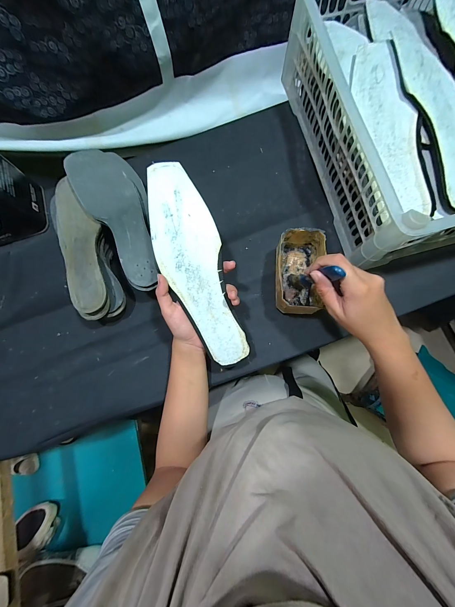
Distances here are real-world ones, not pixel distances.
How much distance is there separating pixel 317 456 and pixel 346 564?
0.070 metres

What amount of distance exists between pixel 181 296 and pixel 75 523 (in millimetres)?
722

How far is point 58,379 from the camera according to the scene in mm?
410

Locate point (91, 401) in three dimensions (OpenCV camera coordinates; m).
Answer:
(-0.229, 0.164, 0.399)

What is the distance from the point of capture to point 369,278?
25.5 cm

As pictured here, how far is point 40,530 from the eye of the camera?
1.762 feet

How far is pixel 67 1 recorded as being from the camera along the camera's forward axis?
0.353 m

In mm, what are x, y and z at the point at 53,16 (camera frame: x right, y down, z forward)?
(-273, -450, 372)

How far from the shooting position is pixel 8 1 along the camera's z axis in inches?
14.34

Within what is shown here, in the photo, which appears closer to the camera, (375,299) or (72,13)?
(375,299)

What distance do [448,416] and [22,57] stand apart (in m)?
0.868

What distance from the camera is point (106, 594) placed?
0.162 meters

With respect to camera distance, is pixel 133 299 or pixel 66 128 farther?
pixel 66 128

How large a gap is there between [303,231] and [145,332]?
311 millimetres

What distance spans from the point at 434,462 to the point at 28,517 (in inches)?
33.30

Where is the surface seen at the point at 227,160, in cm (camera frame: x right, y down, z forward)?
(0.0, -27.7, 46.1)

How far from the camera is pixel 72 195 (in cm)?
40.2

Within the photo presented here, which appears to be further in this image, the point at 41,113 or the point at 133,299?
the point at 41,113

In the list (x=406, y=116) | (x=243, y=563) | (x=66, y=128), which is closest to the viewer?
(x=243, y=563)

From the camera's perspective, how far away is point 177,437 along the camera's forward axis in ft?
1.143

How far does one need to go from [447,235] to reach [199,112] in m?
0.640

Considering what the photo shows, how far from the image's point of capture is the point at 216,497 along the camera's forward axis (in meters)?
0.198

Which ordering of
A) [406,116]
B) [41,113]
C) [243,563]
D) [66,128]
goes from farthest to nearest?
[66,128]
[41,113]
[406,116]
[243,563]
